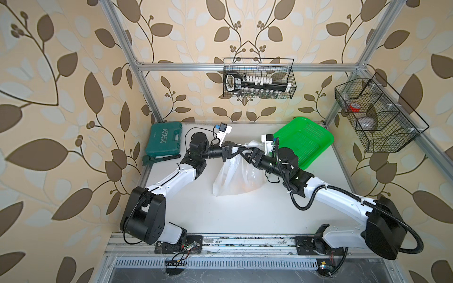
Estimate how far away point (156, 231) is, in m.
0.45
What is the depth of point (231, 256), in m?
0.73
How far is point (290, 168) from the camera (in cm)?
57.4
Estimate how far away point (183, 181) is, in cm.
56.7
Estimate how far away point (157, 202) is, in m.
0.44
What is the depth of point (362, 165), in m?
0.95
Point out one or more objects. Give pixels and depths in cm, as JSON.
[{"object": "red tape roll", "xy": [355, 107], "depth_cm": 82.8}, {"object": "clear plastic piece in basket", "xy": [366, 122], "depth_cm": 81.7}, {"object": "green plastic tool case", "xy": [164, 139], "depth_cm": 108.1}]
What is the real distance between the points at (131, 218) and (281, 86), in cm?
78.0
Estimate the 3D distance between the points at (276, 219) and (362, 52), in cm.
95.0
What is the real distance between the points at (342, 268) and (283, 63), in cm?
97.0
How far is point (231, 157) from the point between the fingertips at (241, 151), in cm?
5.7
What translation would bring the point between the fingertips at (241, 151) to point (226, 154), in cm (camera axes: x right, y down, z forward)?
-6.2, 0.7, -6.5
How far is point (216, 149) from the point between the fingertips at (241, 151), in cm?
11.7
